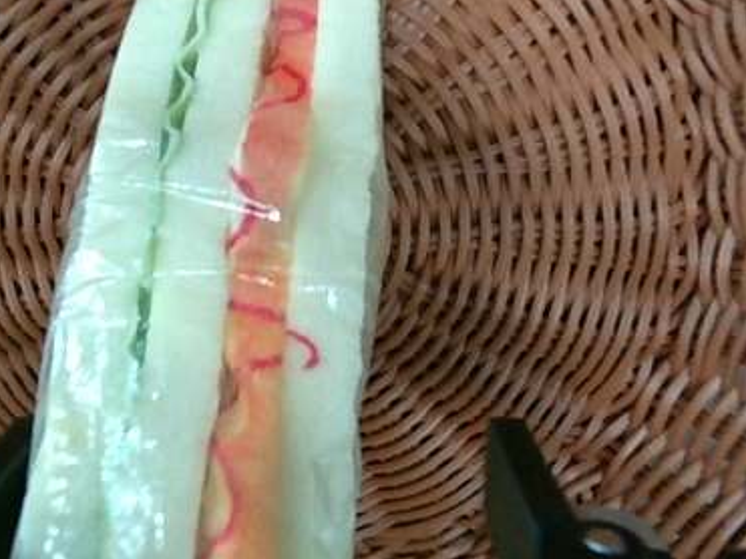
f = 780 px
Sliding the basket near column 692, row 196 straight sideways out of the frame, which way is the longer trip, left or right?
left
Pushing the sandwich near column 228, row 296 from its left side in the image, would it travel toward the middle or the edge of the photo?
the middle
